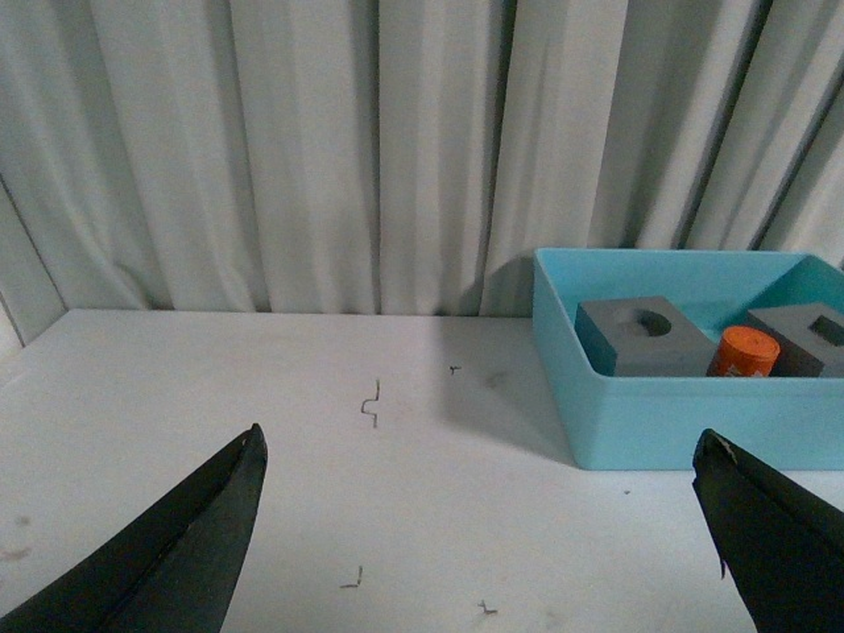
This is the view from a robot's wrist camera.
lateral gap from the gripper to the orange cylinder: Right by 27.1cm.
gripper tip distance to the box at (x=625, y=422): 33.9cm.
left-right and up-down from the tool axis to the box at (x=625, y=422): Right by 14.8cm and down by 19.7cm.
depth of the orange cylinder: 44.7cm.
